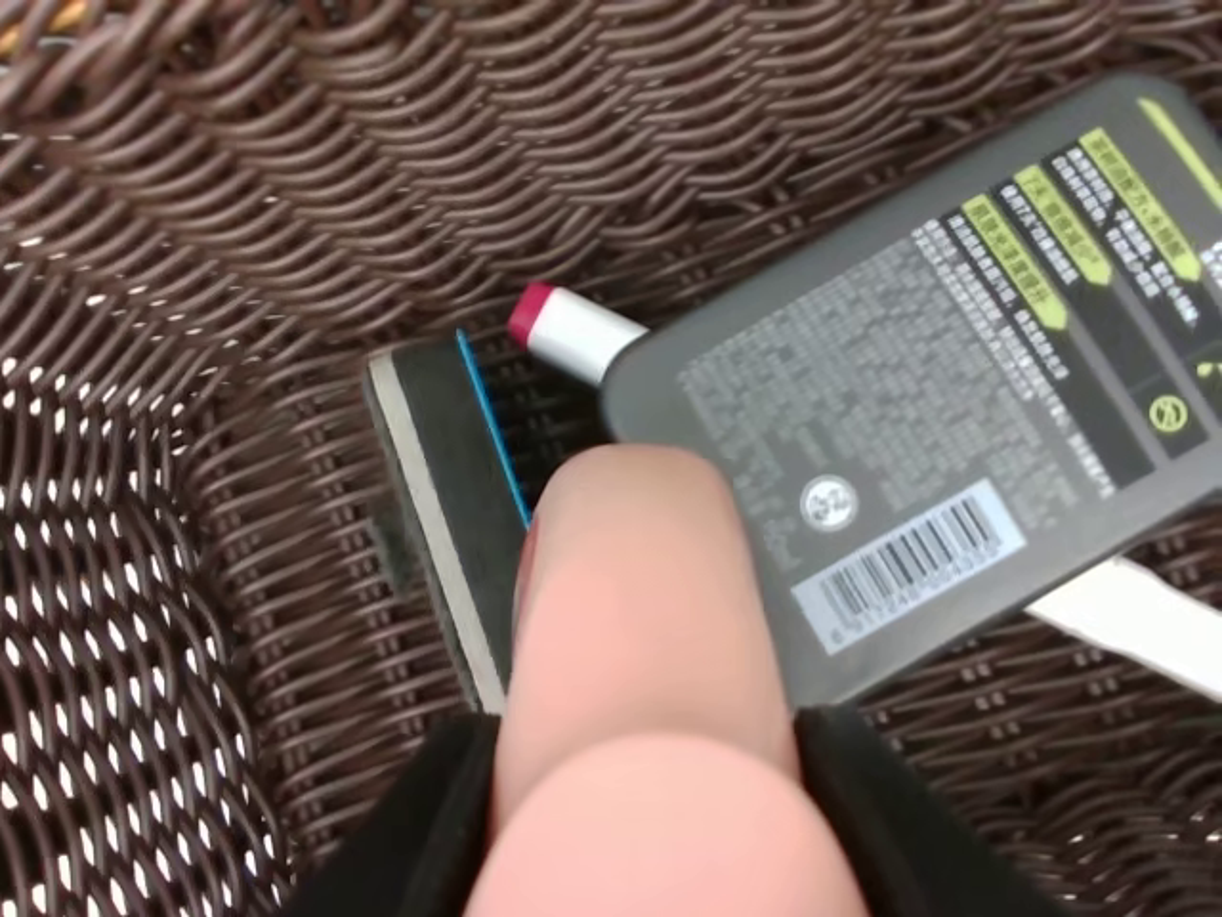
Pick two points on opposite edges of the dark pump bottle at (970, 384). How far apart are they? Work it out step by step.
Real size ≈ 6.1 cm
Edges: (874, 212), (1076, 574)
Apparent size = √((1076 − 874)² + (574 − 212)²) = 415 px
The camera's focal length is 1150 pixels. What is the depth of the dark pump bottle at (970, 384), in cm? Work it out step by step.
Depth = focal length × real size / apparent size = 1150 × 6.1 / 415 = 16.9 cm
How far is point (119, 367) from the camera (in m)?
0.221
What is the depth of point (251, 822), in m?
0.233
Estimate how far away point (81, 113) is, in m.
0.163
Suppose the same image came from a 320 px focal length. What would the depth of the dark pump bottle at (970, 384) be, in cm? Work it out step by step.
Depth = focal length × real size / apparent size = 320 × 6.1 / 415 = 4.7 cm
